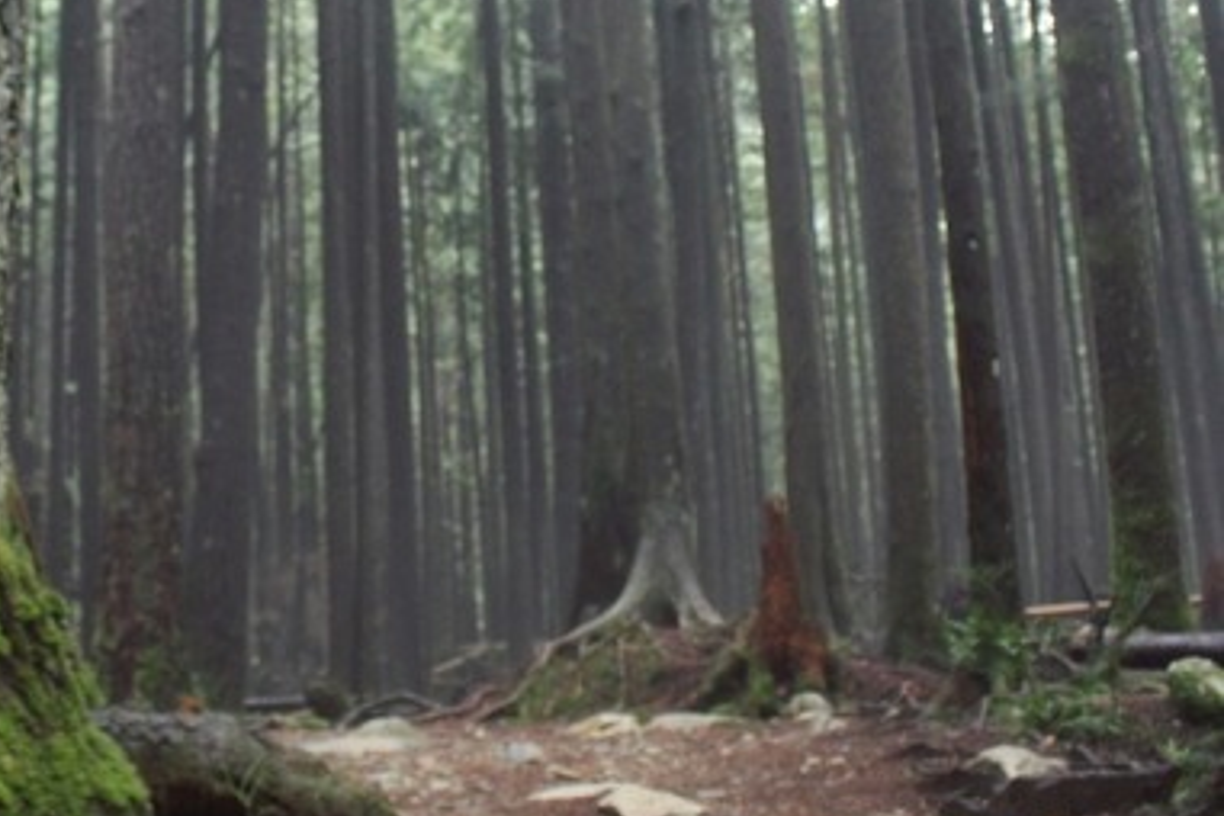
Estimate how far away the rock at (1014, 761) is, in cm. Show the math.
Edges: (973, 763), (1067, 763)
Real size ≈ 30.6 cm
Apparent size = 1067 - 973 = 94 px
Focal length ≈ 1750 px
Depth = focal length · real size / apparent size = 1750 · 30.6 / 94 = 569.7 cm
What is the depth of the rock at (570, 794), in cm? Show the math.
Edges: (530, 795), (610, 791)
Real size ≈ 30.3 cm
Apparent size = √((610 - 530)² + (795 - 791)²) = 80 px
Depth = focal length · real size / apparent size = 1750 · 30.3 / 80 = 662.8 cm
